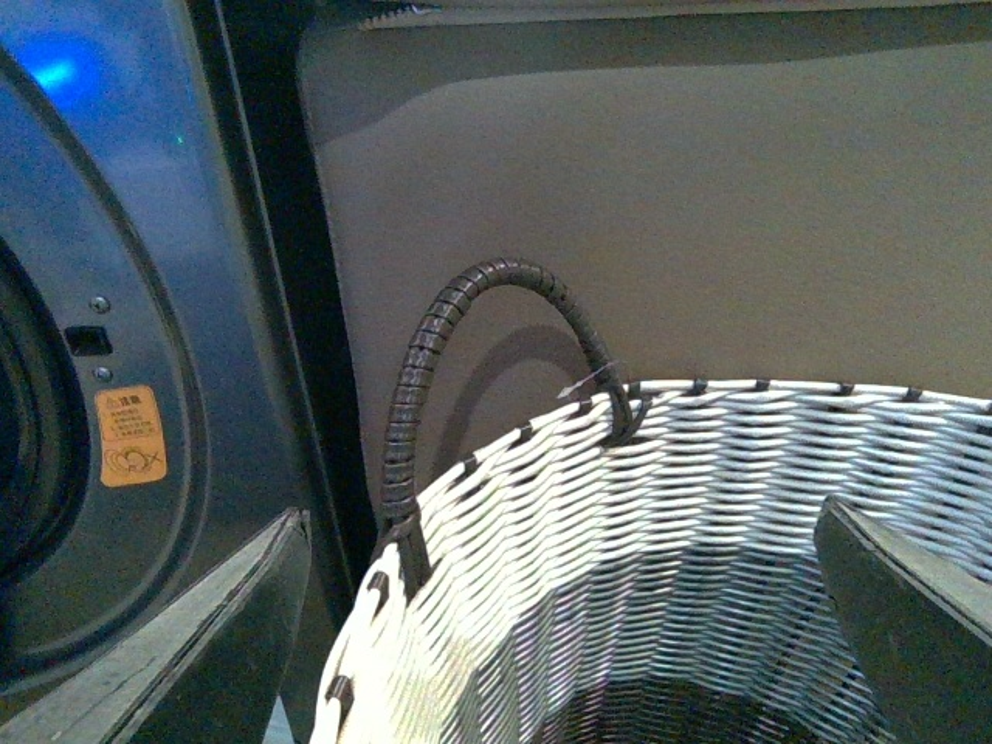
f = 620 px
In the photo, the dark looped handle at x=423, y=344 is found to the left of the gripper.
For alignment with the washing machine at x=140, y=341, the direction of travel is left.
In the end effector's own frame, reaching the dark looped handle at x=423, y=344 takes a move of 3.4cm to the left, 2.7cm down and 11.6cm forward.
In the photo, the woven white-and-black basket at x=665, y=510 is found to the right of the gripper.
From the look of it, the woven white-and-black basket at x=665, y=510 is 34.8cm from the camera.
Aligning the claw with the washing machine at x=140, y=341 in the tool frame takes 17.8cm to the left and 6.1cm down.
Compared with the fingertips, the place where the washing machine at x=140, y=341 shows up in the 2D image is higher.
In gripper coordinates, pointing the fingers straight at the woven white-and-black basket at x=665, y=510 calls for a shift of 8.7cm to the right and 16.9cm down.
